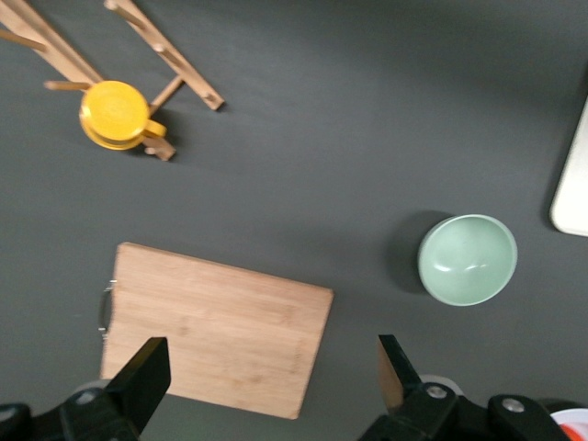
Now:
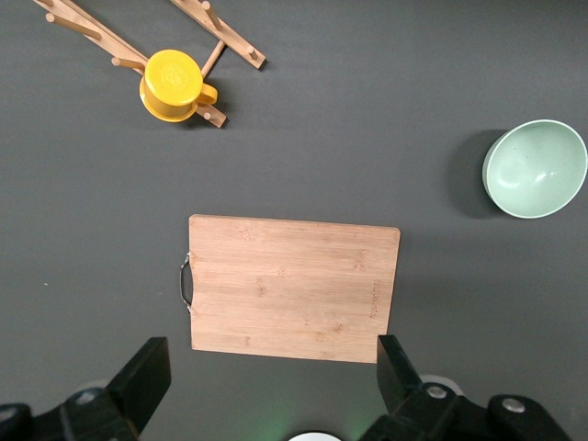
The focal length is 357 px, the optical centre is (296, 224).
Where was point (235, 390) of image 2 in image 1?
hidden
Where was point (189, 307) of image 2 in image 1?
[105, 335]
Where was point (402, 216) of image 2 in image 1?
[337, 279]
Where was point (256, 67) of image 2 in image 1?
[212, 108]
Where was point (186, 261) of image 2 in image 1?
[110, 288]
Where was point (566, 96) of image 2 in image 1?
[507, 193]
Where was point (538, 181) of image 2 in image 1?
[469, 270]
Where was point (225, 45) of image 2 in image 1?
[183, 81]
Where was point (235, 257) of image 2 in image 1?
[161, 293]
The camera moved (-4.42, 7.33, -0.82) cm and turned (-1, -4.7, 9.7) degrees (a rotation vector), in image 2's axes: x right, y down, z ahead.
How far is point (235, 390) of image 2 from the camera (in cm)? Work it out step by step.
Match in image 1: hidden, so can't triangulate
Estimated depth ≈ 63.6 cm
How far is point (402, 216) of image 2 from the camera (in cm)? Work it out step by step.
Match in image 1: (337, 279)
Lens distortion: small
With the camera's turn undone = (337, 279) rotated by (1, 4.7, -9.7) degrees = (375, 263)
Parallax in y = 263 − 216 = 47 px
Pixels from centre = 263 − 224 = 39 px
Depth = (focal length × move down − pixels from centre × move ahead) ÷ parallax = (357 × 7.33 − 39 × (-0.82)) ÷ 47 = (2616.81 − (-31.98)) ÷ 47 = 2648.79 ÷ 47 = 56.4 cm
